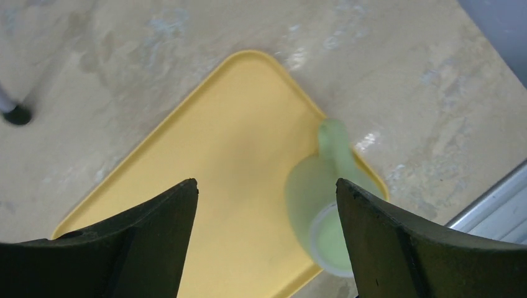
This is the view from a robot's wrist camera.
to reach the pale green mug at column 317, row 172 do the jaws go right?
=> Yes
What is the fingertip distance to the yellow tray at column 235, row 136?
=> About 0.133 meters
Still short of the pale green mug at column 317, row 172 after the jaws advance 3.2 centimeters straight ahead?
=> Yes
